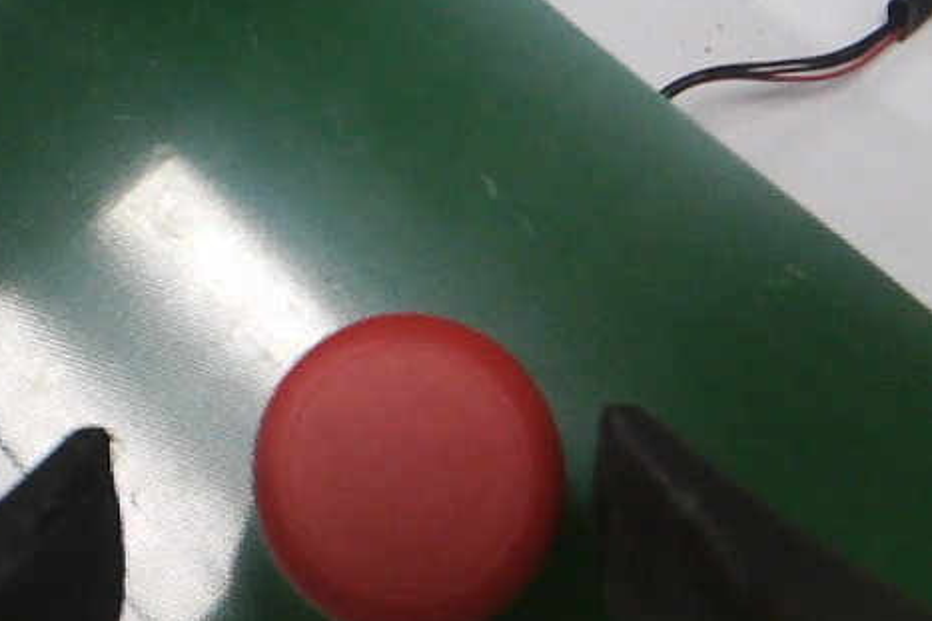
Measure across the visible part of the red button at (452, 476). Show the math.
Physical size ≈ 3.8 cm
Edge pixels: (256, 476), (563, 476)
Apparent size = 563 - 256 = 307 px
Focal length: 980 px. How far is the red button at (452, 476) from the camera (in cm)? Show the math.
Distance from the camera = focal length * physical size / apparent size = 980 * 3.8 / 307 = 12.1 cm
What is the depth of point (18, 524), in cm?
9.0
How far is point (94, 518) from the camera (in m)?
0.104
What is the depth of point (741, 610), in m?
0.078
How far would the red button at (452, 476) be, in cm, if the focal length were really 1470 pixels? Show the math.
Distance from the camera = focal length * physical size / apparent size = 1470 * 3.8 / 307 = 18.2 cm
